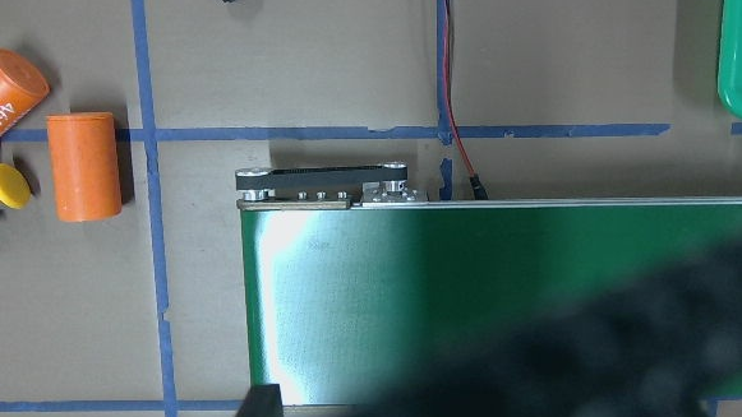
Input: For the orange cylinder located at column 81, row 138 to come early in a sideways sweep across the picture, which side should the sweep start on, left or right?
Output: Left
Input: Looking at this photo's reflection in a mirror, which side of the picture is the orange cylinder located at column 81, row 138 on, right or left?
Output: Right
